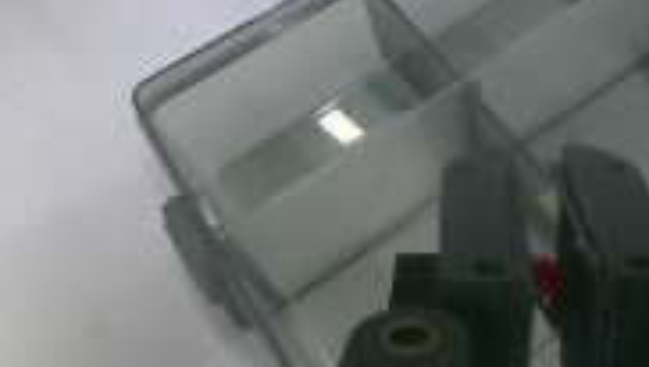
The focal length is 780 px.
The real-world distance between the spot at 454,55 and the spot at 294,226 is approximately 79 mm.
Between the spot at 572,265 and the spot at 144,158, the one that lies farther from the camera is the spot at 144,158.
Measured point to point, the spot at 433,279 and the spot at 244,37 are 126 mm apart.
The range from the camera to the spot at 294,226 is 178 mm.
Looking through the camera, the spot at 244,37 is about 197 mm away.
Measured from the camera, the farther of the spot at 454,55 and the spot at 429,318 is the spot at 454,55.
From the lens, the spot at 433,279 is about 83 mm away.
